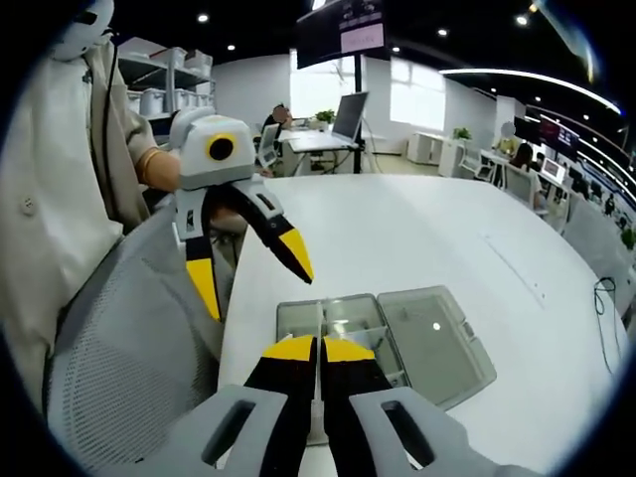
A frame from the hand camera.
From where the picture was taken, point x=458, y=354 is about 18 centimetres away.
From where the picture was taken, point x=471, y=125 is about 395 centimetres away.
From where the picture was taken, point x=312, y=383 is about 7 centimetres away.
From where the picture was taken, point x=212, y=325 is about 27 centimetres away.
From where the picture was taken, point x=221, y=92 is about 353 centimetres away.
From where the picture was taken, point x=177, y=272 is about 24 centimetres away.
